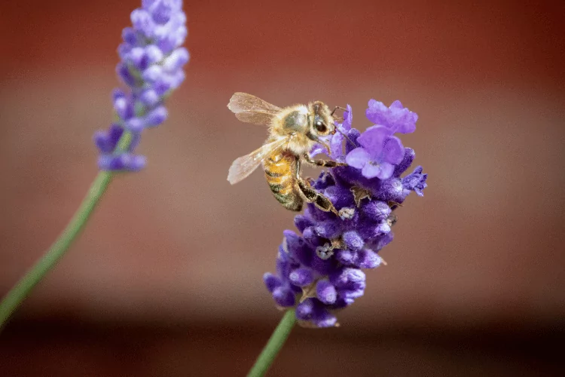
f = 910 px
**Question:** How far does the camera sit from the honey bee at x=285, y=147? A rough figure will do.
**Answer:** Approximately 11 centimeters.

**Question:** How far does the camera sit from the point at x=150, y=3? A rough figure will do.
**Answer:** Approximately 11 centimeters.

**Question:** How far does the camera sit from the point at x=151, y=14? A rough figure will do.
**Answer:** Approximately 11 centimeters.

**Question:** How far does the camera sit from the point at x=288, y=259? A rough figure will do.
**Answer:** Approximately 11 centimeters.

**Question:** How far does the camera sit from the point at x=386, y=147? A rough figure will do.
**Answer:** Approximately 10 centimeters.

